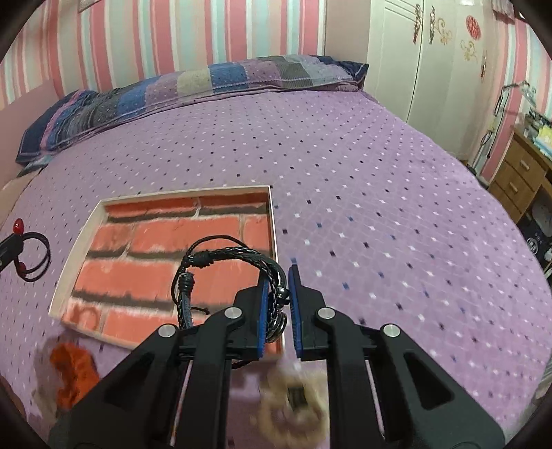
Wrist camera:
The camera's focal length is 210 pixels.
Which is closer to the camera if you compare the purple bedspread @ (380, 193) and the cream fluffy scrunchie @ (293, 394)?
cream fluffy scrunchie
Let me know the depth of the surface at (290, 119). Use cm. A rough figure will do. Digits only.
60
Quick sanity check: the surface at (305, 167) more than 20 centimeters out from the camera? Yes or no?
yes
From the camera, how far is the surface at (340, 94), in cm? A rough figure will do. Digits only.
89
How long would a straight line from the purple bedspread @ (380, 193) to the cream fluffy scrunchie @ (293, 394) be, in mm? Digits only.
342
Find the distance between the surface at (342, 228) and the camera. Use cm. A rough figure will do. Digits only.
30
